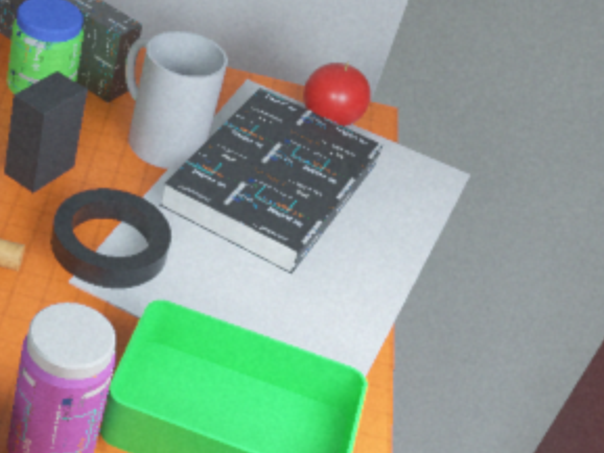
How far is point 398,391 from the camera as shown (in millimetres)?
2178

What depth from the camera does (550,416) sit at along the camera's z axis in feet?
7.33

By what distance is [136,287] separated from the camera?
107.1cm

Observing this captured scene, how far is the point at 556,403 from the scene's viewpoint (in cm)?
226.0

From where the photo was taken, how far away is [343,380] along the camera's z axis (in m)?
1.00

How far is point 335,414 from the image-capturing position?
3.344 feet

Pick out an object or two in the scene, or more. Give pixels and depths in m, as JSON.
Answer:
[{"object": "book", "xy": [272, 178], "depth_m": 1.191}, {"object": "mug", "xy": [172, 97], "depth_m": 1.149}]

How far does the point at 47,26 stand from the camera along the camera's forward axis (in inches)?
46.37
